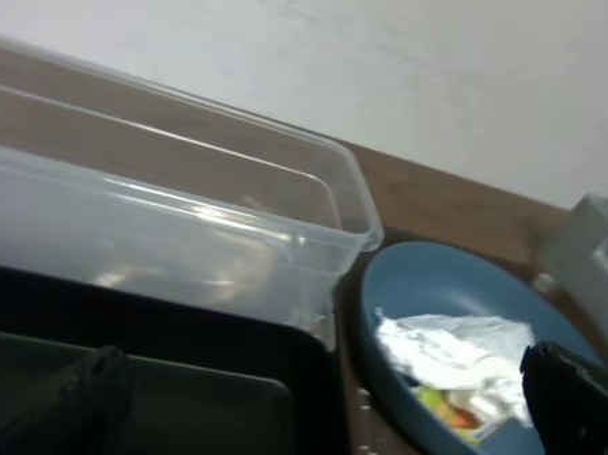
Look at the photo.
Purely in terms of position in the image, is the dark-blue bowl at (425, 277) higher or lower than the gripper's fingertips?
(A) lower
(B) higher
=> B
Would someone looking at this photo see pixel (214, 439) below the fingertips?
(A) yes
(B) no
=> A
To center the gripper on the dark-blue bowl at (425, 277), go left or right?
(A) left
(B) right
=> B
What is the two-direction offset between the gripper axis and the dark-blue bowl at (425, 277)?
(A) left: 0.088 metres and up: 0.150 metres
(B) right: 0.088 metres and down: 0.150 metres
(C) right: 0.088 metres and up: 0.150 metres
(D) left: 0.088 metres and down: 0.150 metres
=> B
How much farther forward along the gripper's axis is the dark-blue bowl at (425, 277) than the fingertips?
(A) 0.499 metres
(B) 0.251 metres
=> B
